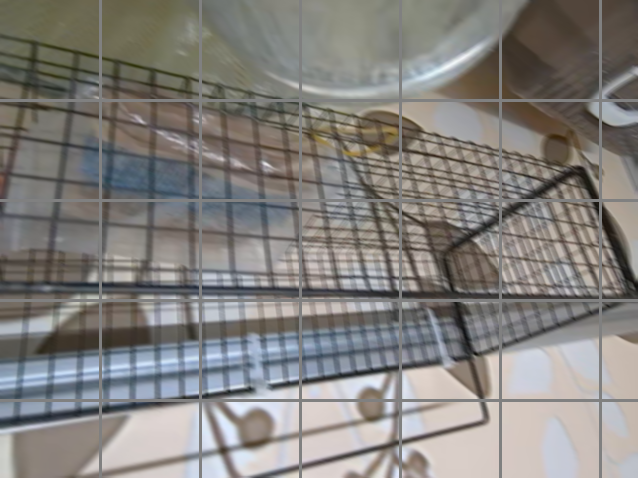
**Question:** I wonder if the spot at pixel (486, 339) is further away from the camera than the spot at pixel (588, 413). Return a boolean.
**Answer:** False

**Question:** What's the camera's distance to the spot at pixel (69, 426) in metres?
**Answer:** 0.287 meters.

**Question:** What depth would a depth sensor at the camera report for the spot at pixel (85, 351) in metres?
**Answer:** 0.279 meters.

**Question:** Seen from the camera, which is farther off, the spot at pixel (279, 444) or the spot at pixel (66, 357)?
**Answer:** The spot at pixel (279, 444).

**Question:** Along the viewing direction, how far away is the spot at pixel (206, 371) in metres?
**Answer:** 0.300 meters.

